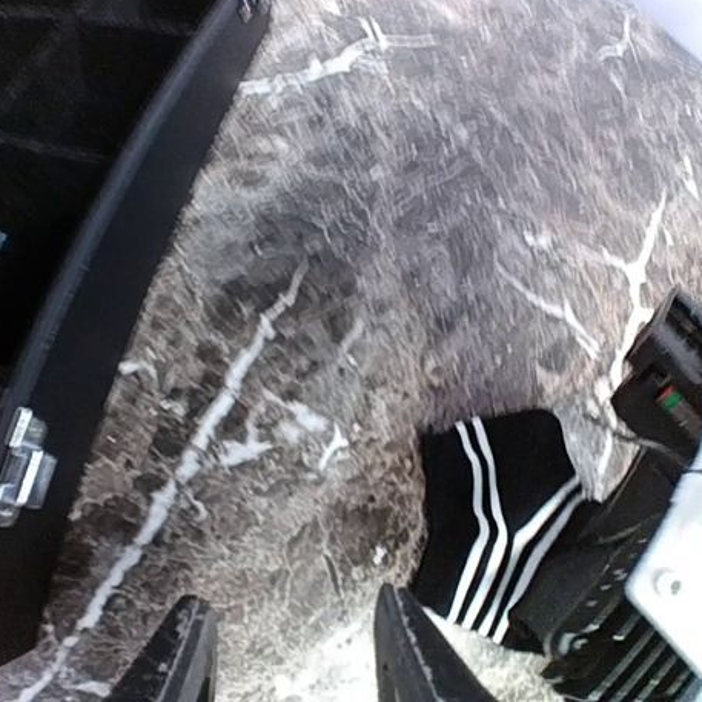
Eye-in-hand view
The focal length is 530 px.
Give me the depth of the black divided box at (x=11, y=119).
about 18.9cm
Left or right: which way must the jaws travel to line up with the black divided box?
left
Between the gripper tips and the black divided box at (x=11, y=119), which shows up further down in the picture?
the gripper tips
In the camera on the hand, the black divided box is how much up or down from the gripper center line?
9.4cm up
